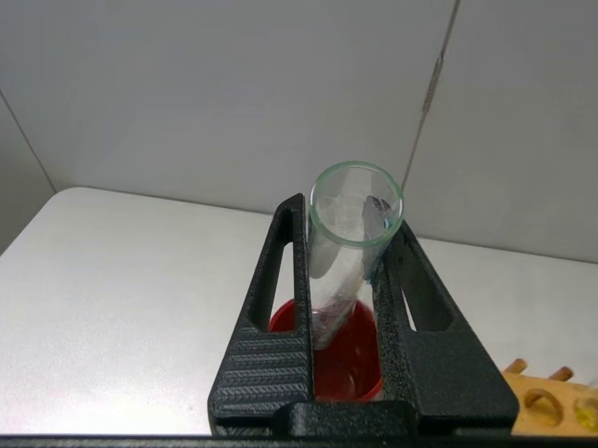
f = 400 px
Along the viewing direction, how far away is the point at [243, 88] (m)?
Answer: 0.349 m.
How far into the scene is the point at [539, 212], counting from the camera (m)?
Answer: 0.389 m.
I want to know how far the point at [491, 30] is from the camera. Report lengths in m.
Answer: 0.282 m.
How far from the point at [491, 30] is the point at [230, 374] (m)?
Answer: 0.305 m.
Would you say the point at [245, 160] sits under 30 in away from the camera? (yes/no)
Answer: Yes.
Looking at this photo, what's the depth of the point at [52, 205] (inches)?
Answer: 18.2 in.
